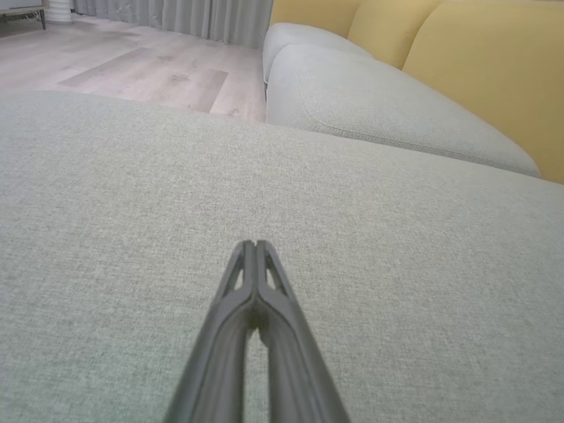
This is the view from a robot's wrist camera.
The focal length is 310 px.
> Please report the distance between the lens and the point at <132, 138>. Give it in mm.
That's 279 mm.
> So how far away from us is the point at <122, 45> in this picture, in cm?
225.1 cm, roughly.
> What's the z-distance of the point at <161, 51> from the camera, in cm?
232.4 cm or so.
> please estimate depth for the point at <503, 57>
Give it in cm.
93.1 cm, roughly.
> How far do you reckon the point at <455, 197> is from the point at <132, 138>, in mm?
It's about 316 mm.
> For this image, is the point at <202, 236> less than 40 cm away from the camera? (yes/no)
yes
